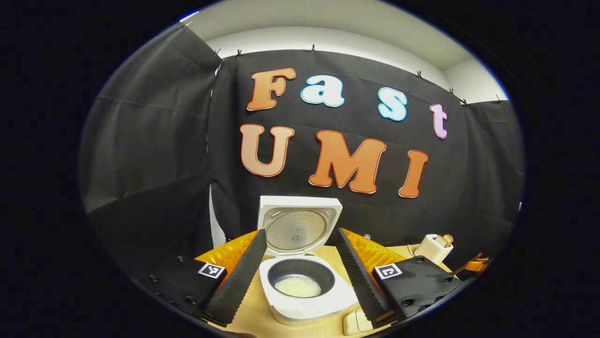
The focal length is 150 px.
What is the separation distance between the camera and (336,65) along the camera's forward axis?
26.49 inches

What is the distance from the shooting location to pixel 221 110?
0.788 m

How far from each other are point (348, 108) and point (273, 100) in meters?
0.411

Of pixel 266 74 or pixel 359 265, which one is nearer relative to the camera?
pixel 359 265

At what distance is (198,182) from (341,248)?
2.825 feet

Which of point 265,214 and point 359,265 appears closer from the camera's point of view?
point 359,265

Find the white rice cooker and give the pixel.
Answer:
(304, 305)

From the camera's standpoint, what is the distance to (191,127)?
0.634m

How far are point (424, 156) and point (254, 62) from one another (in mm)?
1270

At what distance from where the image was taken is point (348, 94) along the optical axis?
678 mm

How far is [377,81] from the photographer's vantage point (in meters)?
0.643

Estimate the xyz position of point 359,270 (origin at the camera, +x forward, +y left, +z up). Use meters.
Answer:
(0.074, -0.041, -0.078)

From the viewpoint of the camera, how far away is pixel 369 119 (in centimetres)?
67.2

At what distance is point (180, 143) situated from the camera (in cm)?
56.6

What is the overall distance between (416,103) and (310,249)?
102.1 centimetres

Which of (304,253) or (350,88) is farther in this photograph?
(350,88)

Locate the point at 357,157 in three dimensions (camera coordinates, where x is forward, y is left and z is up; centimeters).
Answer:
(69.4, -28.4, 6.8)

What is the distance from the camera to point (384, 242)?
0.699m
